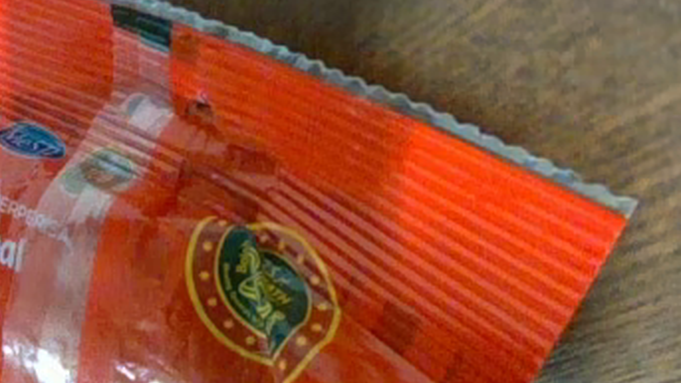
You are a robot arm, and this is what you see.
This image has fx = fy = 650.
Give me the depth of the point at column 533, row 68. 8.4 cm
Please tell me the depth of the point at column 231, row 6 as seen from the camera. 10.6 cm
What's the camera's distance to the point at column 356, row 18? 9.5 cm
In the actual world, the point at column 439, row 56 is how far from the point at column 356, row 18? 1.4 cm
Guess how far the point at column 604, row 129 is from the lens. 8.1 cm
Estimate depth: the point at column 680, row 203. 7.9 cm
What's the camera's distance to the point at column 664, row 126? 7.8 cm
